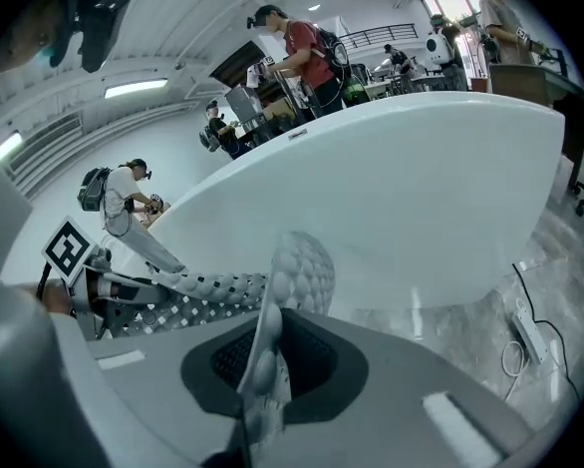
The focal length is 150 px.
**Question:** The point at (391,320) and the point at (333,307): which is further from the camera?
A: the point at (333,307)
B: the point at (391,320)
**Answer:** A

**Question:** How far back from the lens is the point at (383,307)?
A: 22.2 cm
B: 83.1 cm
C: 43.0 cm
**Answer:** C

**Question:** Check whether the distance from the camera to the point at (171,121) is below 100 cm.
A: Yes
B: No
**Answer:** B

**Question:** does the point at (416,282) sit further than 60 cm away from the lens
A: No
B: Yes
**Answer:** A

**Question:** Could you estimate how far the point at (242,119) is from the camera?
A: 614.0 cm
B: 60.4 cm
C: 130.8 cm
D: 283.4 cm
**Answer:** D

**Question:** Where along the depth axis is the point at (237,104), counting from the camera?
A: 409.9 cm
B: 262.2 cm
**Answer:** B

